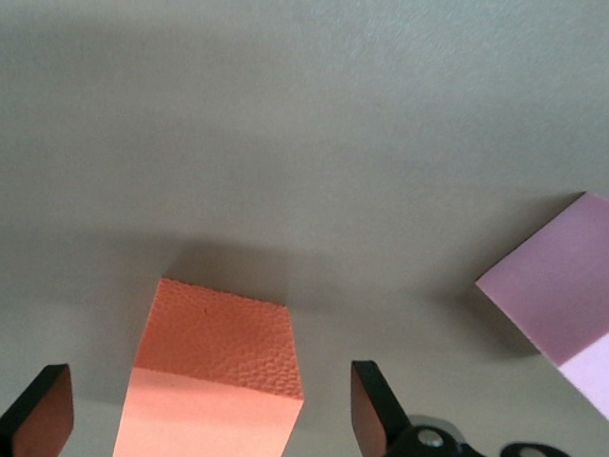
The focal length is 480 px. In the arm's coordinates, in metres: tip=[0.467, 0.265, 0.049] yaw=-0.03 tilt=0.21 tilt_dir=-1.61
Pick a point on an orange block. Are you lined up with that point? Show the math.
Orange block: pixel (213, 397)
Spot straight below the gripper: (212, 361)
Offset right in the picture ≈ 0.000 m
Offset up in the picture ≈ -0.007 m
Picture right, in the arm's axes = (cos(yaw), sin(yaw)) = (cos(-0.03), sin(-0.03)) = (1.000, -0.030)
Picture up, in the arm's axes = (-sin(yaw), cos(yaw)) = (0.030, 1.000)
Move = offset right × picture right + offset up × picture up = 0.000 × (1.000, -0.030) + (-0.007) × (0.030, 1.000) = (0.000, -0.007) m
Target = tip + move = (0.467, 0.265) + (0.000, -0.007) = (0.467, 0.258) m
Distance to move = √(0.000² + (-0.007)²) = 0.007 m
Lined up (within 0.02 m)? 0.007 < 0.02, so yes
